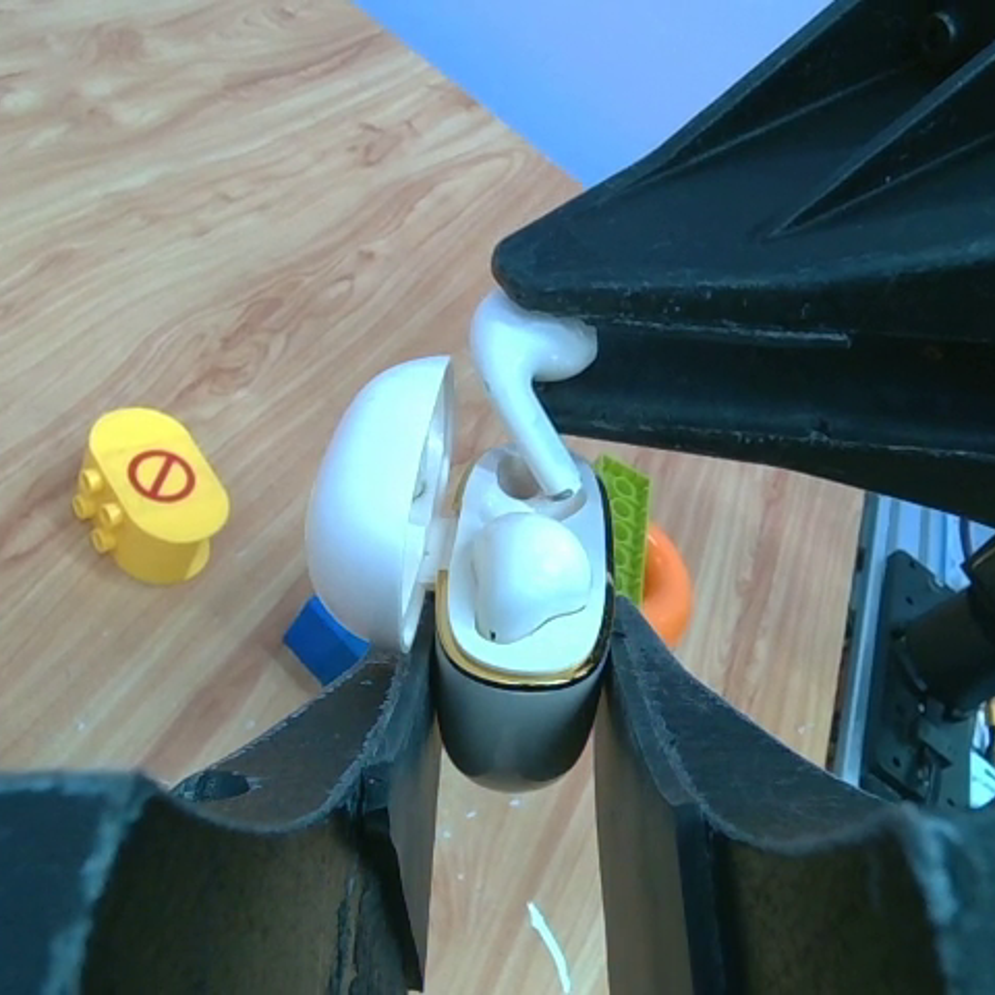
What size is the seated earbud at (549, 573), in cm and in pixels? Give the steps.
Physical size ≈ 1.4 cm
Opposite edges: (475, 581), (591, 570)
Size in the image = √((591 − 475)² + (581 − 570)²) = 117 px
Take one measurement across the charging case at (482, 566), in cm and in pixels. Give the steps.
Physical size ≈ 4.8 cm
Opposite edges: (350, 406), (594, 702)
Size in the image = √((594 − 350)² + (702 − 406)²) = 384 px
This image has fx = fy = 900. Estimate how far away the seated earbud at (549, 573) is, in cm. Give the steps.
Distance from the camera = focal length × physical size / size in the image = 900 × 1.4 / 117 = 10.8 cm
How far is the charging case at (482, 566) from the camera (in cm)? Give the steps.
Distance from the camera = focal length × physical size / size in the image = 900 × 4.8 / 384 = 11.2 cm
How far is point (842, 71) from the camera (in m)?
0.127
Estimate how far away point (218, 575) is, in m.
0.359
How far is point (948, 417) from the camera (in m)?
0.122
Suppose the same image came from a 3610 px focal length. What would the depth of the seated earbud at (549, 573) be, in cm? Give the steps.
Distance from the camera = focal length × physical size / size in the image = 3610 × 1.4 / 117 = 43.2 cm
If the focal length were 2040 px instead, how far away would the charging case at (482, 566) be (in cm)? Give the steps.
Distance from the camera = focal length × physical size / size in the image = 2040 × 4.8 / 384 = 25.5 cm
